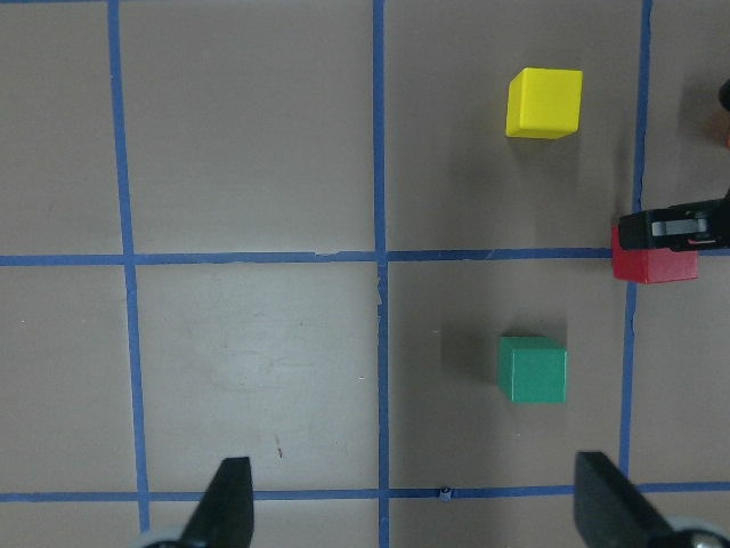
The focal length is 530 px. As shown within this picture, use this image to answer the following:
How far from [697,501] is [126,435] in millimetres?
575

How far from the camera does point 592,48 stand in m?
0.480

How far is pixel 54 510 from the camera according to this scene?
528mm

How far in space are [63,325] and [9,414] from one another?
0.107 meters

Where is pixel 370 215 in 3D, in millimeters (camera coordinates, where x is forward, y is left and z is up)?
(496, -2, 57)

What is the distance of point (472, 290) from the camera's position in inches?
19.88

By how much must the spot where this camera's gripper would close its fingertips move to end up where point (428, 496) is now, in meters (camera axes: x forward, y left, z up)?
(0.368, -0.048, -0.162)

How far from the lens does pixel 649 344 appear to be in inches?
20.18

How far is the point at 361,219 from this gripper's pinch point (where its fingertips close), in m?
0.355

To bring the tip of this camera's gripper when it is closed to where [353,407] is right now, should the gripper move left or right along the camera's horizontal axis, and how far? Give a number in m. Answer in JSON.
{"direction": "left", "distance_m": 0.027}

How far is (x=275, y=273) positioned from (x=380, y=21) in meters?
0.249

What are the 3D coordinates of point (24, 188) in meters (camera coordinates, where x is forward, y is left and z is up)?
(0.491, 0.320, 0.081)

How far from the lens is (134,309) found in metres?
0.505

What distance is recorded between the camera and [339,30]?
47.7cm

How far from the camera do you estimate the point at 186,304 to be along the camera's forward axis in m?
0.505

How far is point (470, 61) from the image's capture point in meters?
0.481

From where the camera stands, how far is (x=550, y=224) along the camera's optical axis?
1.635 feet

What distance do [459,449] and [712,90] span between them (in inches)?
16.24

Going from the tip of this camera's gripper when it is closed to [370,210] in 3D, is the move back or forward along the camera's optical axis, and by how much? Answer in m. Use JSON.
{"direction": "forward", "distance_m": 0.336}

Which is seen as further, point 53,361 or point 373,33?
point 53,361

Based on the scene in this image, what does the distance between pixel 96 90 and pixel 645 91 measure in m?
0.502

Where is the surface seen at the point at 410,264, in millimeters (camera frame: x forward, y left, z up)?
(502, -40, 11)

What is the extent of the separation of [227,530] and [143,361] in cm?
43.2

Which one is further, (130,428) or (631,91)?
(130,428)
